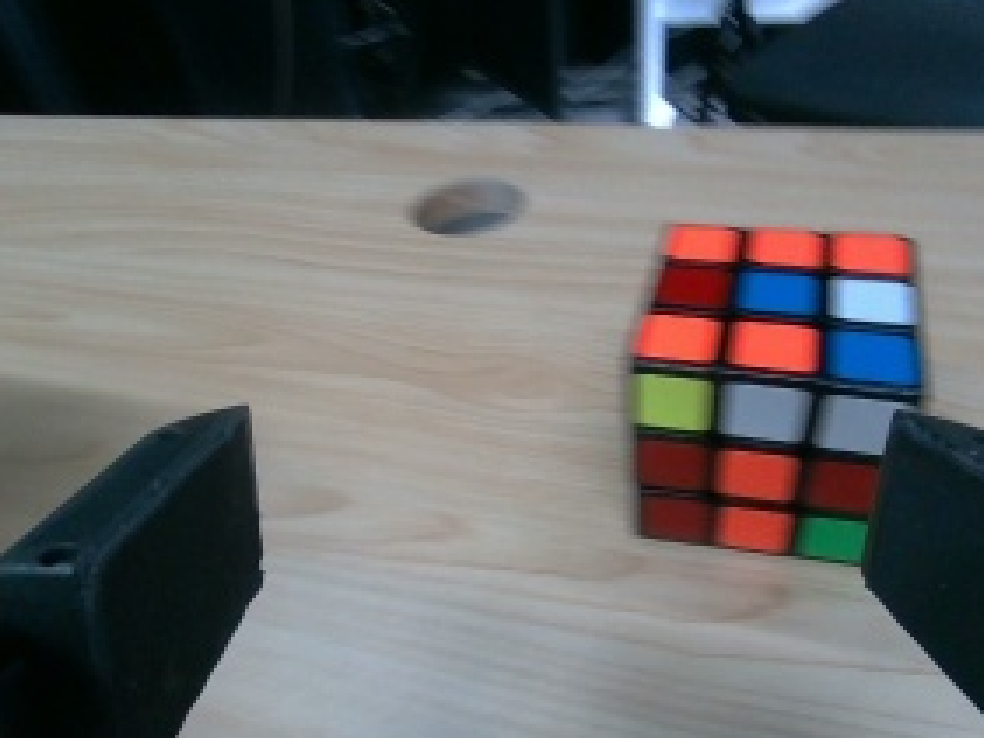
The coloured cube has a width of 5.4 cm.
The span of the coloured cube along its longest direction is 7.6 cm.
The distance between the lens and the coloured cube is 15.0 cm.
